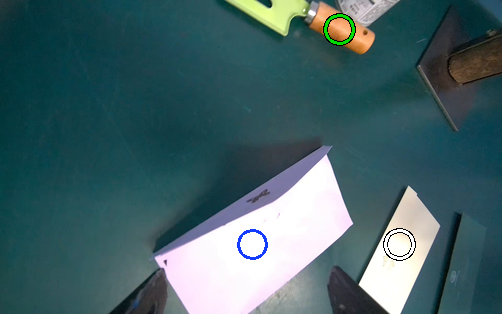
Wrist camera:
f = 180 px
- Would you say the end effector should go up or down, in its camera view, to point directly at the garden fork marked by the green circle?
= up
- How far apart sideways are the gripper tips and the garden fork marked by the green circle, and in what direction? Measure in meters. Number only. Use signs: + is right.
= 0.10
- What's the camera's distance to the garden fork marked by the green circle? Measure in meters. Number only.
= 0.20
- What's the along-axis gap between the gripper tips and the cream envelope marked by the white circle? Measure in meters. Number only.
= 0.13
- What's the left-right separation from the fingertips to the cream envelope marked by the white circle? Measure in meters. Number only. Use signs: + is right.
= 0.24
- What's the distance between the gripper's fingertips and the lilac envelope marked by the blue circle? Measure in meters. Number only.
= 0.11
